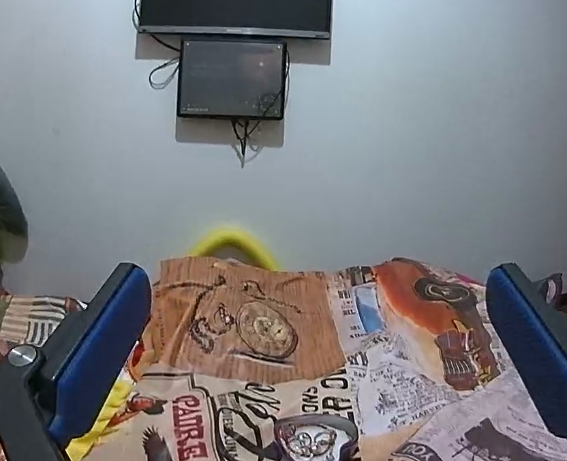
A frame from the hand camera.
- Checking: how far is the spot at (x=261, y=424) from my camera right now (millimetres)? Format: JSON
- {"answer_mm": 505}
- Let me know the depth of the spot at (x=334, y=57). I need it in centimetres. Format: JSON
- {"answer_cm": 151.5}
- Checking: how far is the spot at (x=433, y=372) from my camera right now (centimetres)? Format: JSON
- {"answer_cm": 63.9}
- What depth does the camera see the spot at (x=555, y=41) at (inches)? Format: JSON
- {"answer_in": 61.7}
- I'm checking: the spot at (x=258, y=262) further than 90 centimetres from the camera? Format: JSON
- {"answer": true}
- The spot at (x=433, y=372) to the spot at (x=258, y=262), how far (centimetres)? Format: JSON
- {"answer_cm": 108.6}
